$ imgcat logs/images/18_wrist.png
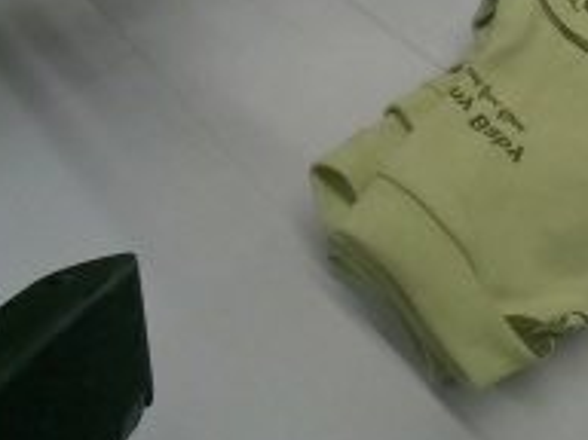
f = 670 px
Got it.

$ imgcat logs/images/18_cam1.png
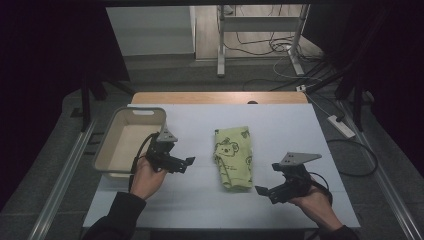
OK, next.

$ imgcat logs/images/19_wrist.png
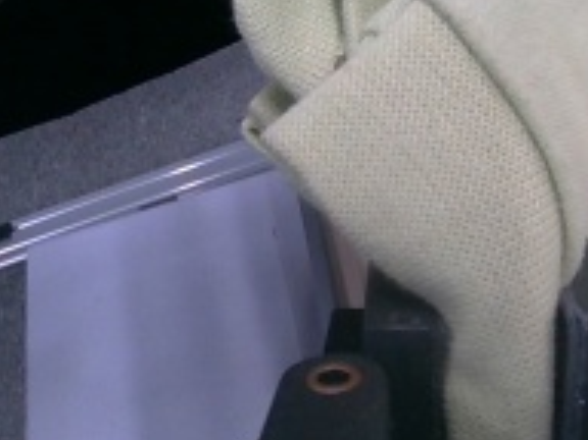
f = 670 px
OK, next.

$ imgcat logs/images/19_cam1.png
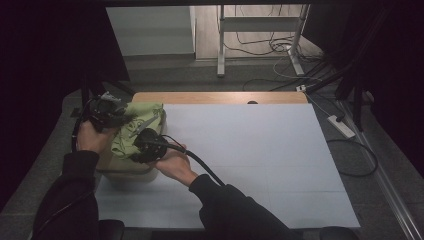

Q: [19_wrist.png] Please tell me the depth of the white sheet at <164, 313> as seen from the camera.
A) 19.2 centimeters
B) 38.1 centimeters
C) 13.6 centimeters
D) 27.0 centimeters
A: D
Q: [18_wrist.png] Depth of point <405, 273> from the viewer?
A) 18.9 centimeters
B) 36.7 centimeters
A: A
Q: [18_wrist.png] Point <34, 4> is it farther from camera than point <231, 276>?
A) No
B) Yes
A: B
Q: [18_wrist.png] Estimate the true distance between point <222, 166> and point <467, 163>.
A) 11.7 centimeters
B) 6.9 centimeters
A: A
